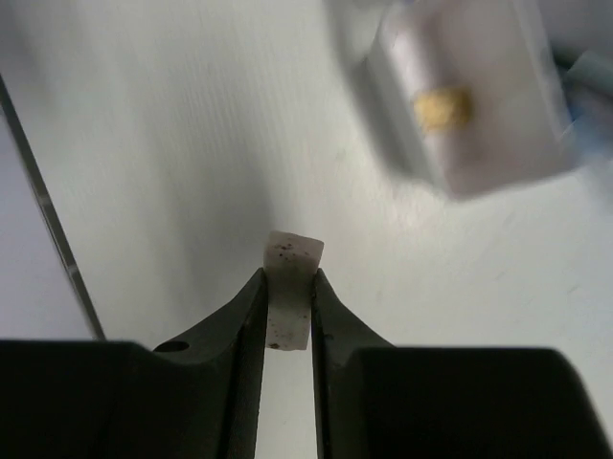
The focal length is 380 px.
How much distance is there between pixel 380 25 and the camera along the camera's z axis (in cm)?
21.7

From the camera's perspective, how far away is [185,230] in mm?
257

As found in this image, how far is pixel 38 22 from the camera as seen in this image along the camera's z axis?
228mm

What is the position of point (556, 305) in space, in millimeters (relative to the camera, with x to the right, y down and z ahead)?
(173, 49, 257)

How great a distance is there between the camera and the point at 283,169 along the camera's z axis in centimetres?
24.3

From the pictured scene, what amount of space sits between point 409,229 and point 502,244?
2.47 inches

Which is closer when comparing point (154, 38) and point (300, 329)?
point (300, 329)

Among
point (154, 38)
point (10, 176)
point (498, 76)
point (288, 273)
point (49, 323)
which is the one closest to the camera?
point (288, 273)

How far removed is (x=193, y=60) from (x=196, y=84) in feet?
0.046

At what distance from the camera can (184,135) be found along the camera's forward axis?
24.1cm

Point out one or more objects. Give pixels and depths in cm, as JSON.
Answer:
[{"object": "tray", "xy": [498, 153], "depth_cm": 22.7}, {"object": "small whitish speckled eraser", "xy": [293, 252], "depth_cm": 13.5}, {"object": "beige eraser", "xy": [442, 108], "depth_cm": 22.2}]

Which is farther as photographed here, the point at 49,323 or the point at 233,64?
the point at 49,323

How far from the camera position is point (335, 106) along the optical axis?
23.2 cm

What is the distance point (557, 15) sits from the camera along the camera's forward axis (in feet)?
0.665

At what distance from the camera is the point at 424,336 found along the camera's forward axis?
0.880 ft

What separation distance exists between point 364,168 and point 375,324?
0.111 m

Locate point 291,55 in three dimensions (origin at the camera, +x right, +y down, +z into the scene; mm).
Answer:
(-9, -109, 226)

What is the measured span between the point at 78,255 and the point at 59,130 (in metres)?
0.087
